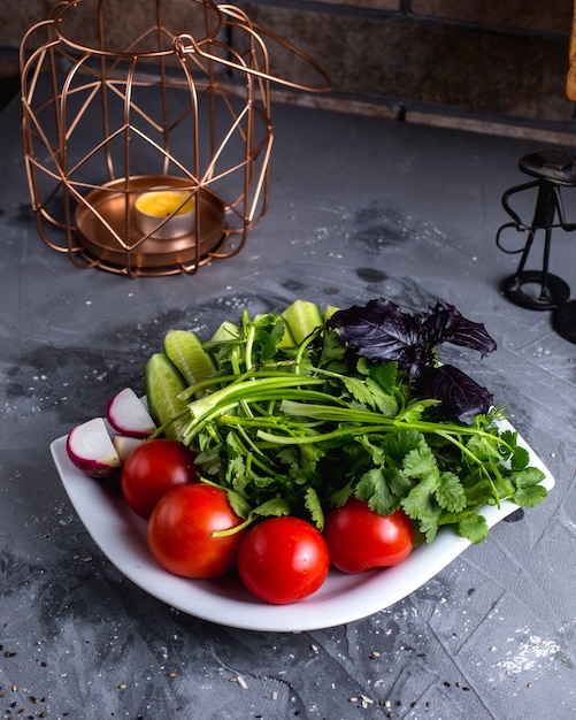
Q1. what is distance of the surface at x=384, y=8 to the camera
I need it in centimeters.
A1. 147.8 centimeters

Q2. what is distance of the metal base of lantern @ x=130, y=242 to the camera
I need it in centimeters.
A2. 122.7 centimeters

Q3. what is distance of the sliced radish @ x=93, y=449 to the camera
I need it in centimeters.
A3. 90.2 centimeters

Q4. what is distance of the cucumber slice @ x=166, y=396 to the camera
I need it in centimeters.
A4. 96.1 centimeters

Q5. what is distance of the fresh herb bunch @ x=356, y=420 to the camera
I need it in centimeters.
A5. 87.7 centimeters

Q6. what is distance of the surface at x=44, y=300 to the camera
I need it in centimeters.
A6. 117.4 centimeters

